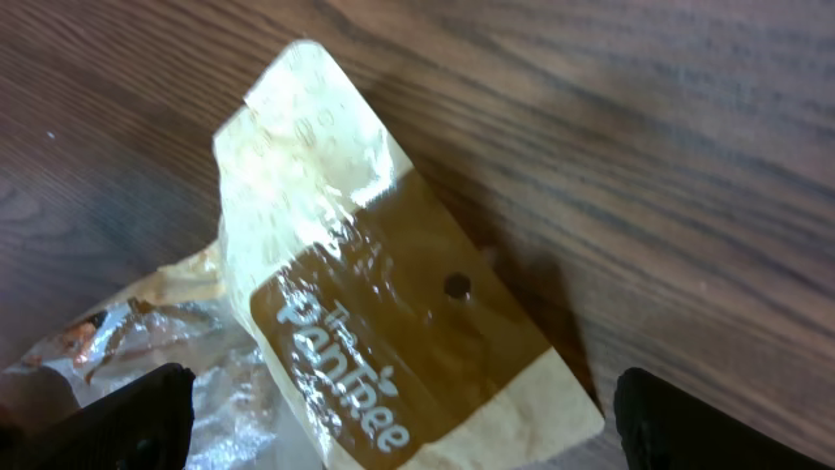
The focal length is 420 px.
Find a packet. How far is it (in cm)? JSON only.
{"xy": [427, 383], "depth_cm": 12.2}
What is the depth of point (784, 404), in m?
0.122
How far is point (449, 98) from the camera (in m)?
0.146
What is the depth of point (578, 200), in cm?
13.5
